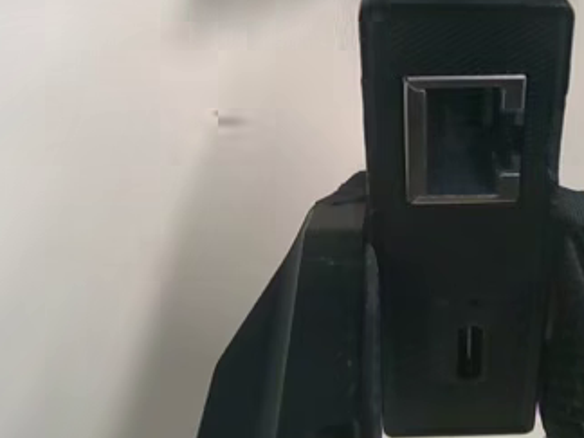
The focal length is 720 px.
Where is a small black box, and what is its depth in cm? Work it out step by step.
Location: (465, 15)
Endpoints: (368, 169), (556, 169)
Apparent span = 556 - 368 = 188 px
Real span ≈ 2.0 cm
Distance from the camera = focal length × real span / apparent span = 720 × 2.0 / 188 = 7.7 cm
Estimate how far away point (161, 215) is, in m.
0.18
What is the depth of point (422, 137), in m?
0.07
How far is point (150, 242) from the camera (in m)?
0.17
